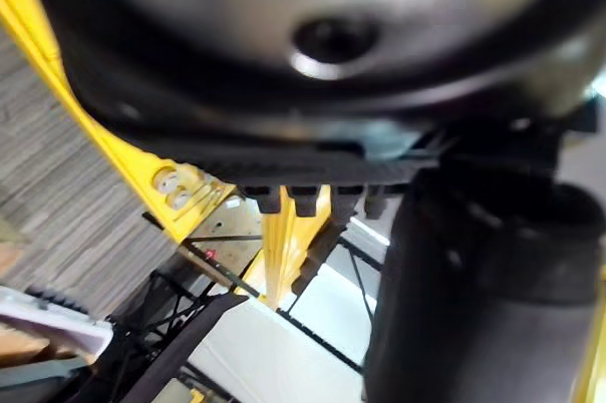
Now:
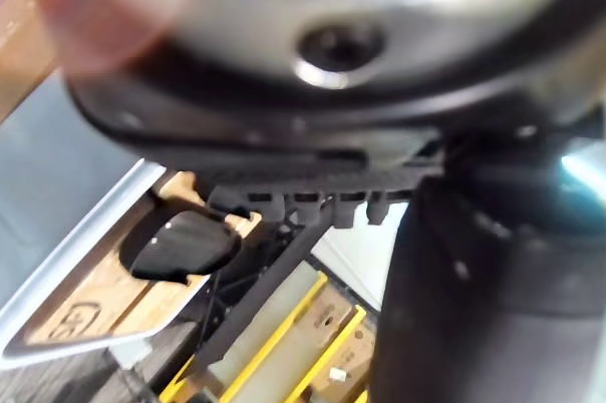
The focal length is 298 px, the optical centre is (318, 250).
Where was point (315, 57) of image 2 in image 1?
moved
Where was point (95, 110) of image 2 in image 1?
on the gripper
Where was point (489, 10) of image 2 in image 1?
moved
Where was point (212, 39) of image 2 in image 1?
moved
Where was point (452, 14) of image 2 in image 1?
moved
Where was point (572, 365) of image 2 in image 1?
moved
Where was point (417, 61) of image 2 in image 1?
moved
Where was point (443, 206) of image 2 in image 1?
on the gripper
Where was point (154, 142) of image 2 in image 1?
on the gripper
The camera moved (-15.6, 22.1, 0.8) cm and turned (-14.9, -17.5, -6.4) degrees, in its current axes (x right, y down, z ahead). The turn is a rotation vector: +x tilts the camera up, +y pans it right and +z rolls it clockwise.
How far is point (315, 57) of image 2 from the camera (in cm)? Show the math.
Same point in image 1: it moved, so can't triangulate
Estimated depth ≈ 4.3 cm
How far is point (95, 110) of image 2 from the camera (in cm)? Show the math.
Same point in image 1: it moves with the camera, so can't triangulate
Estimated depth ≈ 4.8 cm
